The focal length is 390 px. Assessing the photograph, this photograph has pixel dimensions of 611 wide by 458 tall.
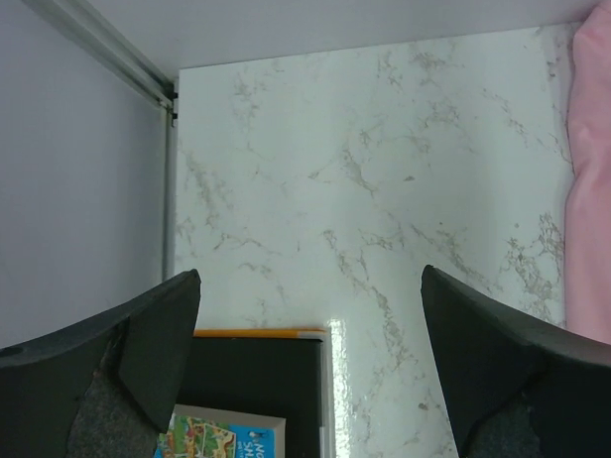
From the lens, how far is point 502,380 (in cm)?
8.6

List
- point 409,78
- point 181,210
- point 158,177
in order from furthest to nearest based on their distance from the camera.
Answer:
1. point 158,177
2. point 181,210
3. point 409,78

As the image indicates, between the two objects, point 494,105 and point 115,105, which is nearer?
point 494,105

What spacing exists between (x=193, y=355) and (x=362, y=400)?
19.9 cm

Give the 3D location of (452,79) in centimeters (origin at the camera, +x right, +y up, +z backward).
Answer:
(17.3, 17.6, -45.1)

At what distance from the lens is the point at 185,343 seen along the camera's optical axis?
135 mm

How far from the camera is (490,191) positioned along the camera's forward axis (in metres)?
0.427

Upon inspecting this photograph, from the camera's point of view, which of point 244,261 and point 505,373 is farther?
point 244,261

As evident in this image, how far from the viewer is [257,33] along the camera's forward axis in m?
0.450

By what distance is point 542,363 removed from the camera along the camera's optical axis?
7.0 cm

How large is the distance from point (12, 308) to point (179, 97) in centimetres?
31.4

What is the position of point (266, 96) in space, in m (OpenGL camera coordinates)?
(-0.049, 0.168, -0.492)

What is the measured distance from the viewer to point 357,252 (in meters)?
0.446

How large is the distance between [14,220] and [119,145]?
17.2 centimetres

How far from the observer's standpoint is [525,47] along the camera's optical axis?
44.1 cm

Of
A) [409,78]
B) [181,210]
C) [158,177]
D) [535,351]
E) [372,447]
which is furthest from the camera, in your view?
[158,177]

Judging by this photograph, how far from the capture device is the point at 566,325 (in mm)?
396

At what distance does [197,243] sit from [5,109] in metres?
0.228

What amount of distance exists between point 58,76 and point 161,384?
1.292 feet

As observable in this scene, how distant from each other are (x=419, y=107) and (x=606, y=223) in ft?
0.775

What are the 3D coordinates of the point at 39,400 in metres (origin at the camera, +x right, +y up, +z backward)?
(-0.044, -0.028, -0.064)

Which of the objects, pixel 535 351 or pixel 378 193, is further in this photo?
pixel 378 193

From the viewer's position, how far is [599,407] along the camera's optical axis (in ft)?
0.185
